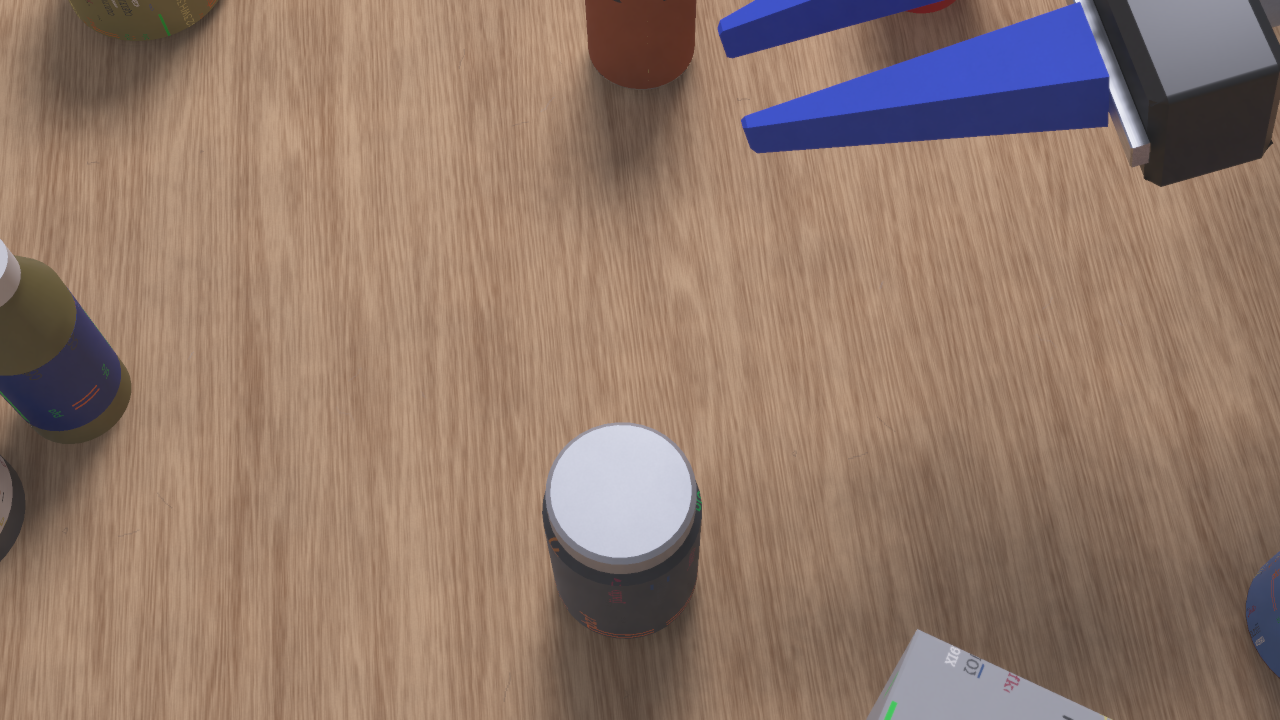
Question: Is the jar at (x=623, y=529) at less than 360 mm from the camera? Answer yes or no.
Answer: no

Question: Is the point at (x=607, y=434) at less than 1400 mm from the camera? Answer yes or no.
Answer: yes

Question: Is the point at (x=1174, y=53) at less than 300 mm from the camera? Answer yes or no.
Answer: no

Question: Is the point at (x=1148, y=77) at less than 200 mm from the camera? Answer yes or no.
Answer: no

Question: Is the point at (x=1254, y=117) at less than 950 mm from the camera? Answer yes or no.
Answer: yes

Question: Is the point at (x=49, y=317) at less than 1000 mm from the camera? Answer yes or no.
Answer: yes

